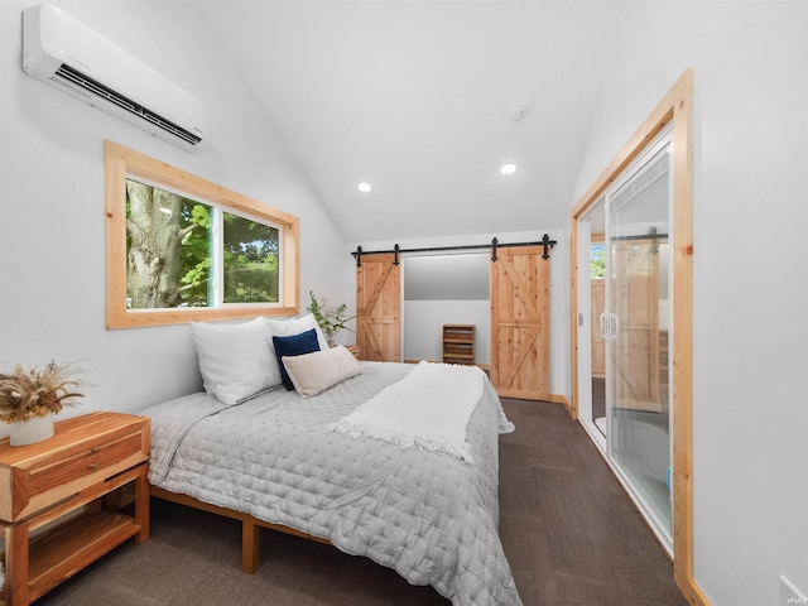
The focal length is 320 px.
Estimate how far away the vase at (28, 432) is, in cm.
134.5
